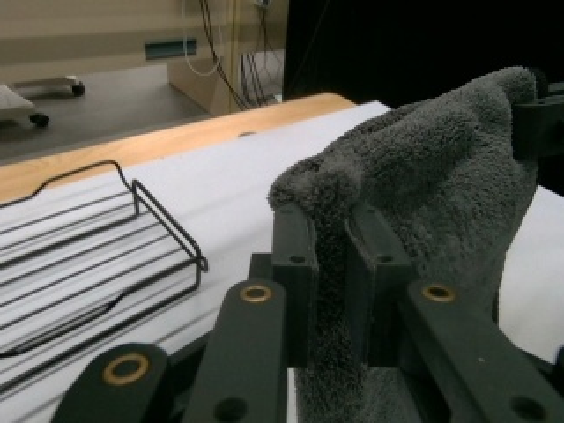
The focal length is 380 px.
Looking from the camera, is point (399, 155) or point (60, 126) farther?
point (60, 126)

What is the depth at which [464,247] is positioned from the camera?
0.472 feet

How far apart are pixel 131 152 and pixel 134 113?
1476mm

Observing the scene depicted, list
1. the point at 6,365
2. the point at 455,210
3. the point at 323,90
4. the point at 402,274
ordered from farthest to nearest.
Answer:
1. the point at 323,90
2. the point at 6,365
3. the point at 455,210
4. the point at 402,274

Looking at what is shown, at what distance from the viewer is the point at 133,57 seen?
1413 mm

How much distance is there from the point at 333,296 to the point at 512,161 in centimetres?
11.0

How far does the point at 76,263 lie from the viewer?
1.046ft

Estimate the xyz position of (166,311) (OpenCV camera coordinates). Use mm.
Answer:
(-88, 76, 293)

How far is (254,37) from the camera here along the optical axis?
1685 millimetres

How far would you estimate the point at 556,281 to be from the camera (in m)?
0.366

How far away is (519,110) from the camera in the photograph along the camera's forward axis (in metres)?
0.157

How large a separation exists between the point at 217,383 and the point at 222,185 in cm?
38.5

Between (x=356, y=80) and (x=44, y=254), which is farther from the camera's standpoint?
(x=356, y=80)

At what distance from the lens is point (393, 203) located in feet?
0.397

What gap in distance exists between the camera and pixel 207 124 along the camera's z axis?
57.1cm

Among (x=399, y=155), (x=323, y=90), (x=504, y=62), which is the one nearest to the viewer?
(x=399, y=155)

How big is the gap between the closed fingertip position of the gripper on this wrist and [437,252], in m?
0.050

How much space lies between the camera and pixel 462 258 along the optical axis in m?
0.144

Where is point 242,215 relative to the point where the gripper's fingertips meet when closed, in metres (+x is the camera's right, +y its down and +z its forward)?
(-0.051, -0.003, 0.278)

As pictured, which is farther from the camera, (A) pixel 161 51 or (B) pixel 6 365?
(A) pixel 161 51

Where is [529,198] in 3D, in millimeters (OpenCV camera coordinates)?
(111, -6, 169)

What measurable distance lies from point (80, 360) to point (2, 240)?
147mm

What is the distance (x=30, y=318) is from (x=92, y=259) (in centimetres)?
6.3

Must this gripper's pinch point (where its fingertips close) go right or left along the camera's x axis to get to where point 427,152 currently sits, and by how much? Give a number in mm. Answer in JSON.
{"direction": "right", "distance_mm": 36}

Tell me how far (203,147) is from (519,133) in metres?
0.413

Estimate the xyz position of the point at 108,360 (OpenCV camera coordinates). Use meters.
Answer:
(-0.027, 0.023, 0.059)

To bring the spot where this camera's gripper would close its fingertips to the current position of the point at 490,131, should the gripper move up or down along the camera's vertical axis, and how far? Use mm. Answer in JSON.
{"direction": "up", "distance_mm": 40}
